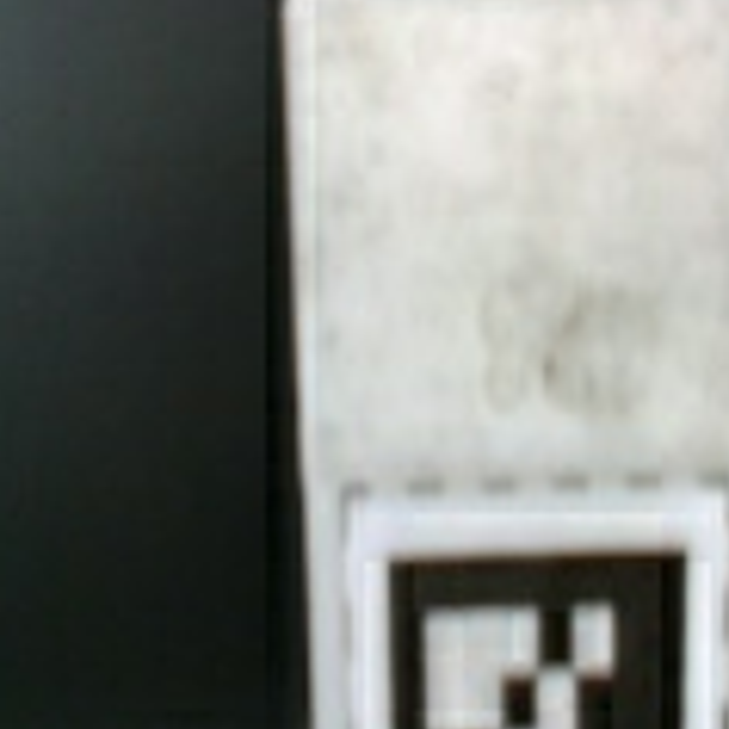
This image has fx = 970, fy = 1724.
Camera-to-spot at (132, 52) range?
=> 89 mm
Determine whether the spot at (324, 701) or the spot at (163, 695) is closer to the camera.
=> the spot at (324, 701)
depth of the spot at (15, 725)
=> 101 mm
How far is the spot at (324, 701) located from the spot at (627, 596)?
=> 20 mm
Between the spot at (21, 330) and the spot at (15, 725), what's the distance?
=> 23 mm
please estimate depth for the spot at (21, 330)
=> 94 mm
